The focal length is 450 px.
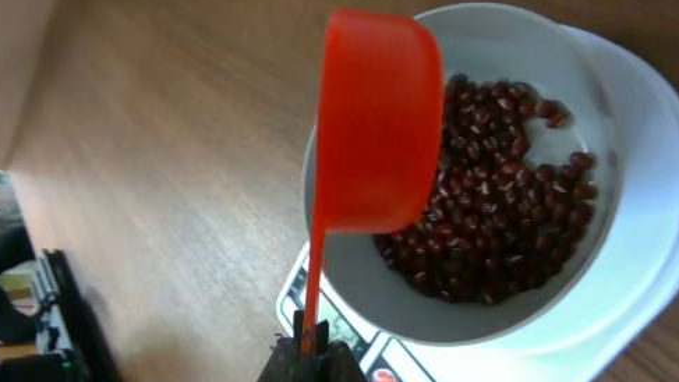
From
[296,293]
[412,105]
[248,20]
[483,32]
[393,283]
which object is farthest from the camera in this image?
[248,20]

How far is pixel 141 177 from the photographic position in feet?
1.544

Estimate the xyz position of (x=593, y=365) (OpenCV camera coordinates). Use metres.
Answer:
(0.098, 0.067, 0.176)

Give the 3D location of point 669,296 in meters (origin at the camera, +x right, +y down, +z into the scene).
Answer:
(0.120, 0.038, 0.167)

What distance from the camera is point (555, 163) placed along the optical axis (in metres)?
0.175

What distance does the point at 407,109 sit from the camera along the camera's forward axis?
108 millimetres

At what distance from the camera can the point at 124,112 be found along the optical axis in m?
0.519

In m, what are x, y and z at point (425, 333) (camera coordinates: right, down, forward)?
(0.030, 0.049, 0.157)

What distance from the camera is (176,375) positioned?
38.5cm

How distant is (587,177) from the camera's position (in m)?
0.168

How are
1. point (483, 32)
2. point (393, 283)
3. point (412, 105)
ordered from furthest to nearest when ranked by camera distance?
point (393, 283) > point (483, 32) > point (412, 105)

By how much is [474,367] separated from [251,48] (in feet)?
0.978

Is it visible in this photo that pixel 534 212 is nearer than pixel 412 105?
No

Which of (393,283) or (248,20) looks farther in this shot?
(248,20)

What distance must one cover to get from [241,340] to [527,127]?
10.04 inches

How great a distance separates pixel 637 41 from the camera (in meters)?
0.203

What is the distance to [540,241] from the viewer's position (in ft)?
0.561

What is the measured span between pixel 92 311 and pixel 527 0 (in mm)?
522

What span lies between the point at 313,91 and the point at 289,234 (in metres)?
0.104

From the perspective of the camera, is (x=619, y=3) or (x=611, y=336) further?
(x=619, y=3)

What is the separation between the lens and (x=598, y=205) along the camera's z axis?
0.164 metres

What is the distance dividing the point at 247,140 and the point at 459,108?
212 millimetres

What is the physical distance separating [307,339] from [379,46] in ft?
0.227
